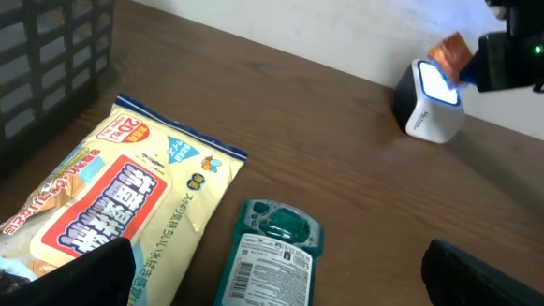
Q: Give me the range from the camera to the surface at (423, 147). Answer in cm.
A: Close to 47.6 centimetres.
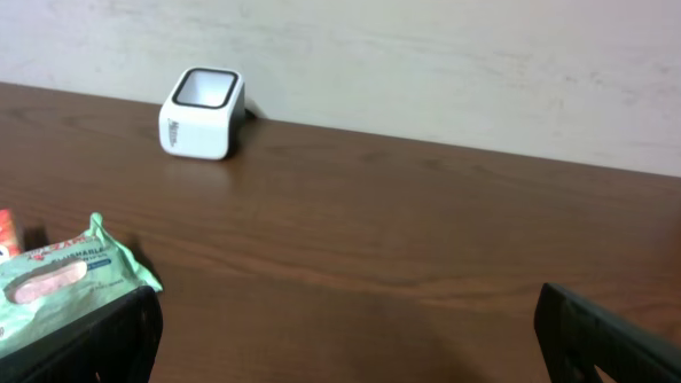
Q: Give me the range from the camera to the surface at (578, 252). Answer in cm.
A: Close to 40.1 centimetres.
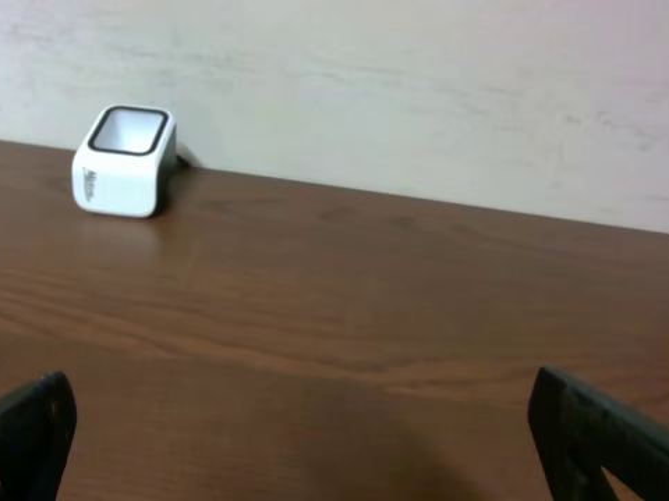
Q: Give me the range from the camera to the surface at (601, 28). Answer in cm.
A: Close to 52.4 centimetres.
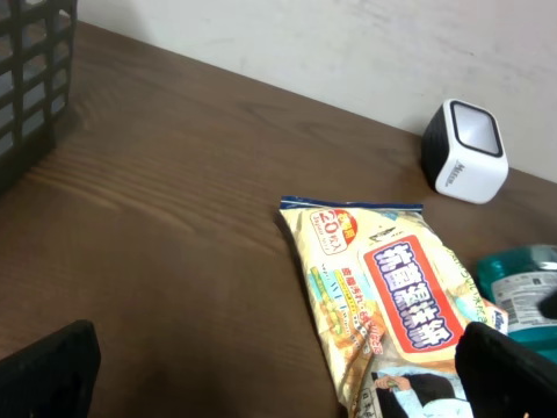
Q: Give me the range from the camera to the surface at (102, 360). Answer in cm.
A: Close to 21.8 centimetres.
